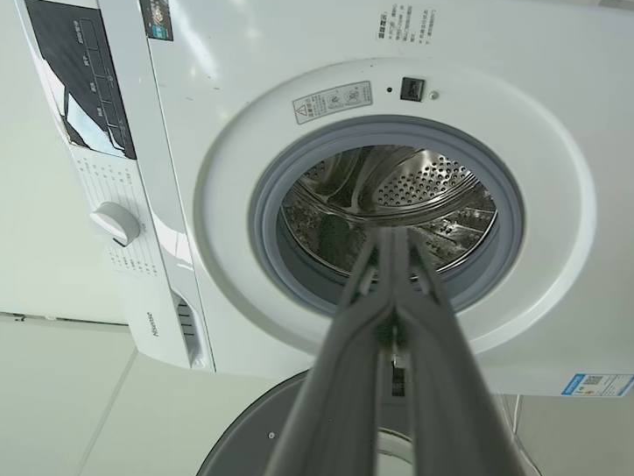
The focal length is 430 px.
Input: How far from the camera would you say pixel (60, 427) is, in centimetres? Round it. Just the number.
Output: 143
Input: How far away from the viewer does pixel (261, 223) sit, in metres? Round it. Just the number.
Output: 0.55
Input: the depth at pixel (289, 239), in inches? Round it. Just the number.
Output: 24
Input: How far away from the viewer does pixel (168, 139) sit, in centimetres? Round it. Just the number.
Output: 48
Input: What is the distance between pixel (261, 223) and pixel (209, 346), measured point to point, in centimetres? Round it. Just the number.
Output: 25
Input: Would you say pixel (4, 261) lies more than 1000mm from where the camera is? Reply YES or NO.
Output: YES
